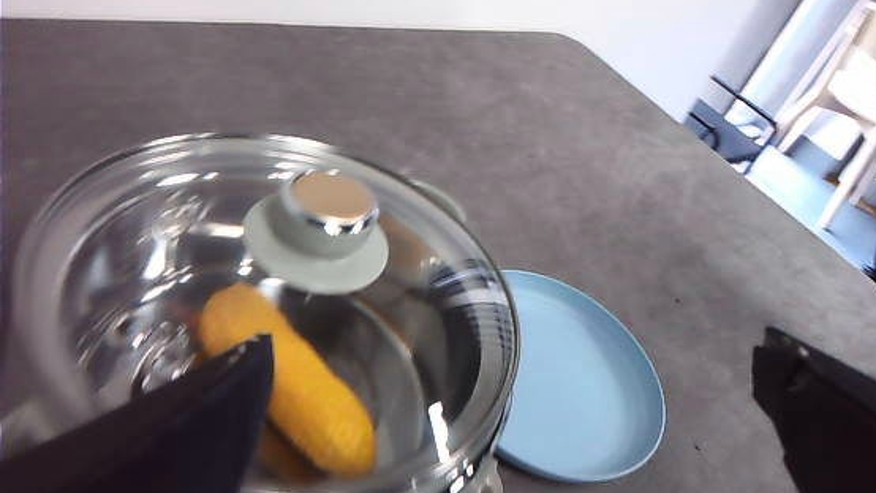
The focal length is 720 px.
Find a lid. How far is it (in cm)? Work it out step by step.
Location: (324, 239)
Endpoints: (34, 220), (502, 413)
Apparent span = √((502 - 34)² + (413 - 220)²) = 506 px
True span ≈ 23.9 cm
Depth = focal length × true span / apparent span = 720 × 23.9 / 506 = 34.0 cm
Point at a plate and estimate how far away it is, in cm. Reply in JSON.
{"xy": [585, 422], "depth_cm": 54.8}
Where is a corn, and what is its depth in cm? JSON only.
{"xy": [321, 414], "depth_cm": 37.1}
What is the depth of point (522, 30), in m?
1.163
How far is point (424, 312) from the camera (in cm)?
45.4
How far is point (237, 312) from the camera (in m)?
0.402
